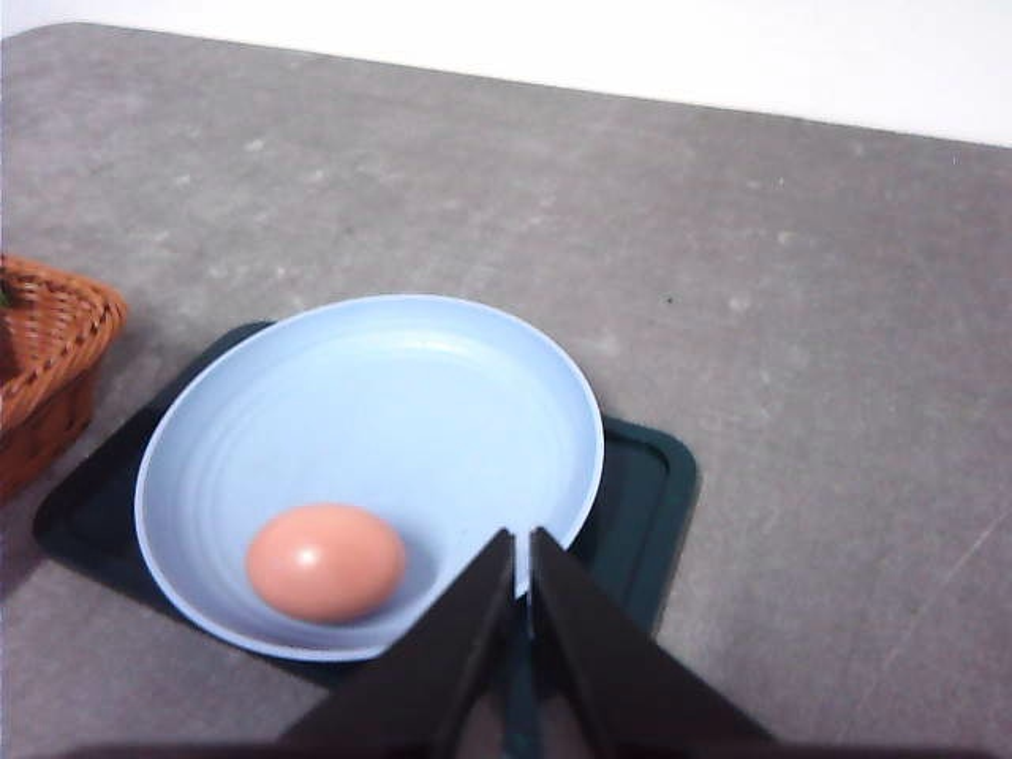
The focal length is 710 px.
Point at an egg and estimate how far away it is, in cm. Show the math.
Location: (324, 562)
Edge pixels: (245, 562), (405, 562)
Size in pixels = 405 - 245 = 160 px
True size ≈ 5.7 cm
Distance from the camera = focal length * true size / size in pixels = 710 * 5.7 / 160 = 25.3 cm
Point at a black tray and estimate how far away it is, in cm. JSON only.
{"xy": [630, 538], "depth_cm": 30.7}
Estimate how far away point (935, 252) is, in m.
0.467
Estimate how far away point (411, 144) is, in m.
0.591
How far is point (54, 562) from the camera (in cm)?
30.5
